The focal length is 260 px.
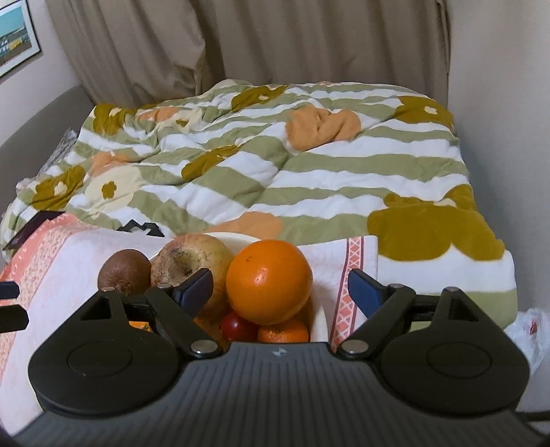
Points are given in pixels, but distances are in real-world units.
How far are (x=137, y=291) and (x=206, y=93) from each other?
1222 millimetres

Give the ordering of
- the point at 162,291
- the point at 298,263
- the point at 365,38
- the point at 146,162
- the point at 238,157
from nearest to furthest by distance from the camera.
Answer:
1. the point at 162,291
2. the point at 298,263
3. the point at 238,157
4. the point at 146,162
5. the point at 365,38

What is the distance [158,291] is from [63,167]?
1.32m

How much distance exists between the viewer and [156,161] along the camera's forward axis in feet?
2.61

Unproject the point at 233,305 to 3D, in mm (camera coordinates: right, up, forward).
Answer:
(-29, -59, 156)

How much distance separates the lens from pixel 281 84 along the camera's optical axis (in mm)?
1100

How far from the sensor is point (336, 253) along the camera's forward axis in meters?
0.25

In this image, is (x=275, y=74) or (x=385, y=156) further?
(x=275, y=74)

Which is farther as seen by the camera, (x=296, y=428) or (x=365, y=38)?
(x=365, y=38)

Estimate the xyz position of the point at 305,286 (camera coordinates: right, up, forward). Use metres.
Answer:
(0.016, -0.045, 0.154)

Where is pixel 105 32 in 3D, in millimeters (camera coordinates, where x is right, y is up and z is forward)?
(-1012, 1056, 953)

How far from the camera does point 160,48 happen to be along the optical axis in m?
1.04

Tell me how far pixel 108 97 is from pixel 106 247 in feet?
5.17

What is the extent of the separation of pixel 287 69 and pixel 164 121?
2.112 feet

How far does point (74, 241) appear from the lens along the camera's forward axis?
0.33 m

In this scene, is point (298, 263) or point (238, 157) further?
point (238, 157)

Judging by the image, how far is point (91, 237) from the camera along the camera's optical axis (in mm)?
336

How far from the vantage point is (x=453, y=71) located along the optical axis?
0.73 meters

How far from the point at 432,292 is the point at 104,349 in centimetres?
33.6

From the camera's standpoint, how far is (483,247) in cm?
26.6

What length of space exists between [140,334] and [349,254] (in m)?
0.21

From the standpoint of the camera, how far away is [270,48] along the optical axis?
1063 mm

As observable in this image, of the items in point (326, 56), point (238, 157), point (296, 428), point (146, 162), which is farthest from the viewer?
point (326, 56)
